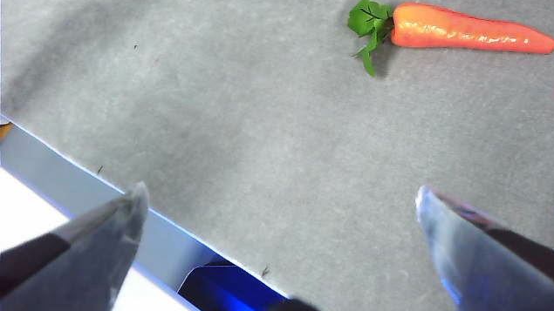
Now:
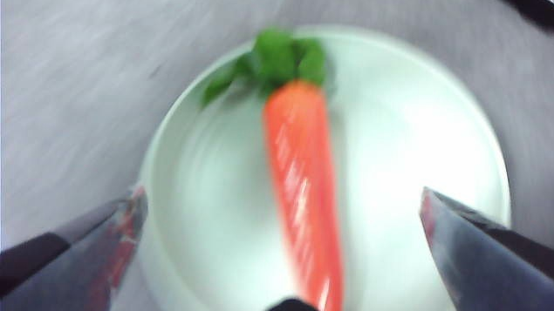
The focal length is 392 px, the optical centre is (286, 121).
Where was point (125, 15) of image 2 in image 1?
[104, 29]
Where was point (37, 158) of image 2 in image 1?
[88, 115]
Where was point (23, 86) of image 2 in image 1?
[63, 88]
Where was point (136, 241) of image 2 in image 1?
on the gripper
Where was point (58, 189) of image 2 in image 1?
[106, 123]
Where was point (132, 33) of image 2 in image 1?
[113, 36]
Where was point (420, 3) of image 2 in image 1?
out of view
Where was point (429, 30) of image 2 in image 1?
out of view
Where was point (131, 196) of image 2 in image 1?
on the gripper
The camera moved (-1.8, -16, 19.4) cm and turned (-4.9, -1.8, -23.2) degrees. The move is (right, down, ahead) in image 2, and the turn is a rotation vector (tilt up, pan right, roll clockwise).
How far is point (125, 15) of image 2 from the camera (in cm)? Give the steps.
Match in image 1: (104, 29)
Lens distortion: small
With the camera's turn undone = (104, 29) rotated by (4.9, 1.8, 23.2) degrees = (171, -69)
Parallax in y = -69 − 15 = -84 px
Pixels from centre = -69 − 121 = -190 px
Depth = (focal length × move down − pixels from centre × move ahead) / parallax = (392 × (-16) − (-190) × 19.4) / (-84) = (-6272 − (-3686)) / (-84) = -2586 / (-84) = 30.8 cm
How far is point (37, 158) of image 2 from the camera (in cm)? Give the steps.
Match in image 1: (88, 115)
Lens distortion: small
With the camera's turn undone = (88, 115) rotated by (4.9, 1.8, 23.2) degrees = (125, 7)
Parallax in y = 7 − 158 = -151 px
Pixels from centre = 7 − 121 = -114 px
Depth = (focal length × move down − pixels from centre × move ahead) / parallax = (392 × (-16) − (-114) × 19.4) / (-151) = (-6272 − (-2211.6)) / (-151) = -4060.4 / (-151) = 26.9 cm
